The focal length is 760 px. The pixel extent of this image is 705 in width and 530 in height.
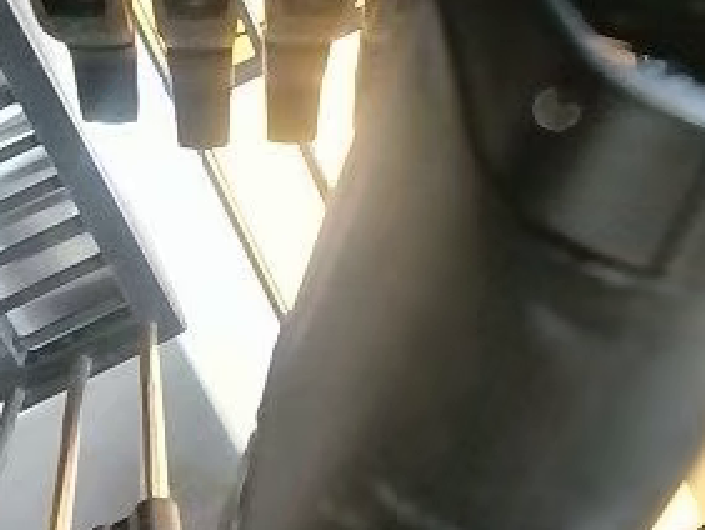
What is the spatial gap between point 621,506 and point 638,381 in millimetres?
13

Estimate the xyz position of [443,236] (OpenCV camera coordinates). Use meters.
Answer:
(0.006, -0.002, 0.056)

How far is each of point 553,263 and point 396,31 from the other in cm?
2.1

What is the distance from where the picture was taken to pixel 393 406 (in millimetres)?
63

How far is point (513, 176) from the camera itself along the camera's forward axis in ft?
0.171

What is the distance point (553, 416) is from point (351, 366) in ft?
0.053

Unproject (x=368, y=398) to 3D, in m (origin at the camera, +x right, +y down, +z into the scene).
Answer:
(0.001, 0.011, 0.064)

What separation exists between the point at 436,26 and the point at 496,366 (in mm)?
25

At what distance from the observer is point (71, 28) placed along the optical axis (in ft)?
0.369

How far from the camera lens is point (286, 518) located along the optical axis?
7.5 centimetres

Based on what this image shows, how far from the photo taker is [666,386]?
0.059m

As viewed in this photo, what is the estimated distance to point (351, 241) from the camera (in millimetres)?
63

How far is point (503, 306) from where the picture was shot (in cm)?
5.6

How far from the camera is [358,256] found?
63 mm

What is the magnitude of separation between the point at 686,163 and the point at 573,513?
3.0 cm

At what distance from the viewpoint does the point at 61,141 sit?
0.300m

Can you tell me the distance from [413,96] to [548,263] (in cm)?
1.5

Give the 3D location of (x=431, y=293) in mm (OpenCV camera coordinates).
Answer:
(6, 2, 58)
